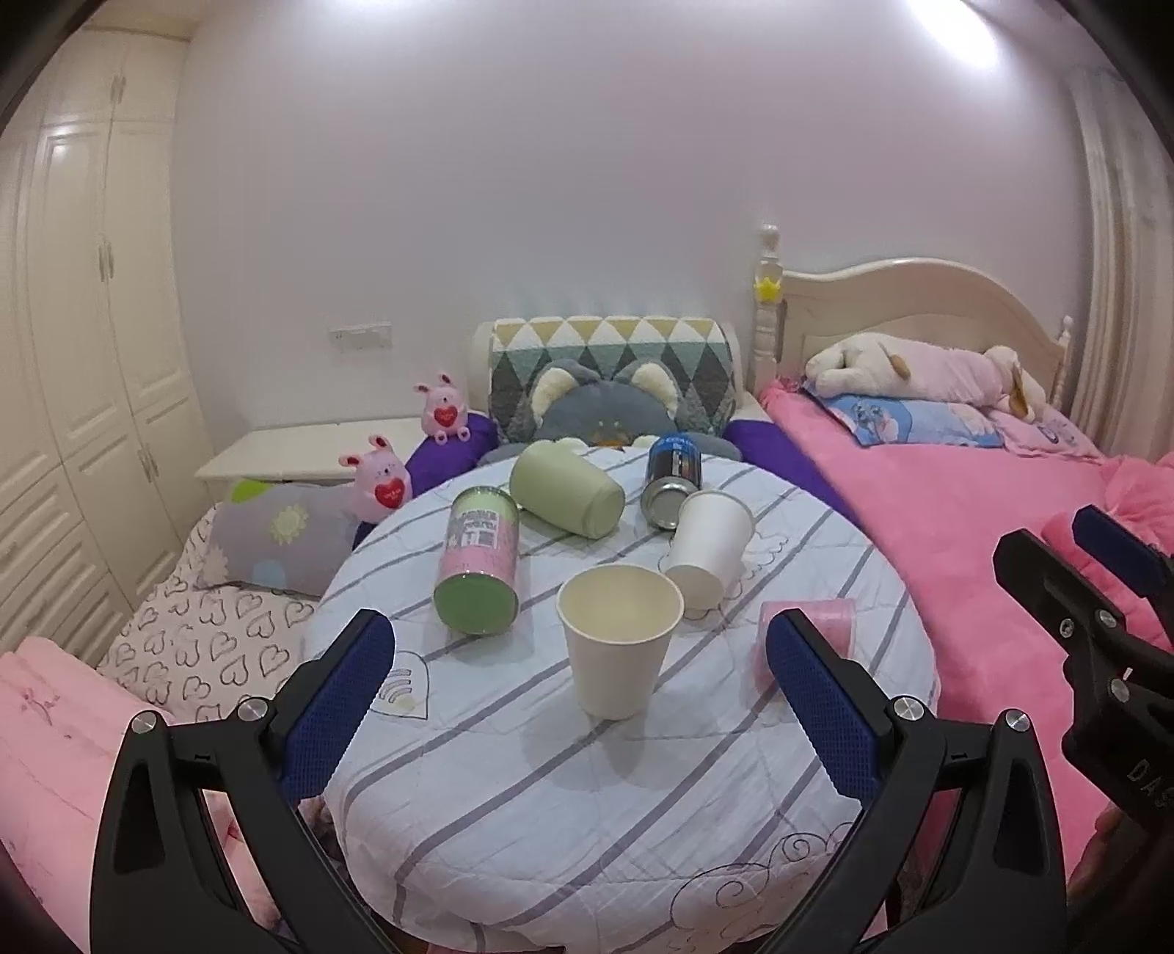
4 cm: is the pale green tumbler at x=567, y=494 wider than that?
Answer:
yep
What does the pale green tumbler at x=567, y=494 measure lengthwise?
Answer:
In real life, the pale green tumbler at x=567, y=494 is about 11.9 cm long.
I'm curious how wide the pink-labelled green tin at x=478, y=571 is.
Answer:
The span of the pink-labelled green tin at x=478, y=571 from edge to edge is 6.0 cm.
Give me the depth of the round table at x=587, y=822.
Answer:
From the viewpoint of this photo, the round table at x=587, y=822 is 19.7 cm away.
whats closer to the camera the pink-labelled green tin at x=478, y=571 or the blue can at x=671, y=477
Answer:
In the comparison between the pink-labelled green tin at x=478, y=571 and the blue can at x=671, y=477, the closer to the camera is the pink-labelled green tin.
